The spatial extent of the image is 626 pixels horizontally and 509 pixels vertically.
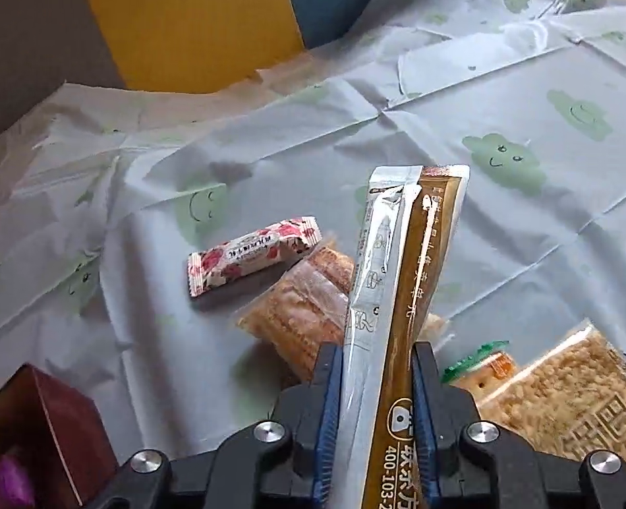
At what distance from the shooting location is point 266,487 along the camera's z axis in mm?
68

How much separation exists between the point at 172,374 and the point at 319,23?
30.57 inches

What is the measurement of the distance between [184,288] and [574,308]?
0.223 m

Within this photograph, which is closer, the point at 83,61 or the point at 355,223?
the point at 355,223

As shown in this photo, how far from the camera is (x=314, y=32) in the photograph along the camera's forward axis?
76.4cm

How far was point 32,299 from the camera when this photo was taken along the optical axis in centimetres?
28.6

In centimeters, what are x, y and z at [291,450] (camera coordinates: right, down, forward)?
(-0.5, 4.0, 7.7)

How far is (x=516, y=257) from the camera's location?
8.22 inches

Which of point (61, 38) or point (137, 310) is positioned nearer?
point (137, 310)

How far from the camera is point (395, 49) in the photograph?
0.572 m

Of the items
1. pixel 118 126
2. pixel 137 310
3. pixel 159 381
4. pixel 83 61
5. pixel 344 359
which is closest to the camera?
pixel 344 359

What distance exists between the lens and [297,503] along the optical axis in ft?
0.216

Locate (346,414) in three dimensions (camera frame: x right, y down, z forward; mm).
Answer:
(8, 43, 104)

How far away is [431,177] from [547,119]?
0.641 ft

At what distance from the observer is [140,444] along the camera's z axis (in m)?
0.196

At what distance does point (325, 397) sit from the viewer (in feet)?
0.306

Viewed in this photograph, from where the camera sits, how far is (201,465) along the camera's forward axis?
0.073 meters

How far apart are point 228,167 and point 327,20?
629mm

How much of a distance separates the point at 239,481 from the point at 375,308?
7.1 cm

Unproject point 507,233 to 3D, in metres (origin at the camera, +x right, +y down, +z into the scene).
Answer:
(0.114, -0.012, 0.219)

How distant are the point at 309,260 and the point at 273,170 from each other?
101 millimetres

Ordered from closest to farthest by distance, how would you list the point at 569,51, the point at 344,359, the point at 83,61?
the point at 344,359 < the point at 569,51 < the point at 83,61
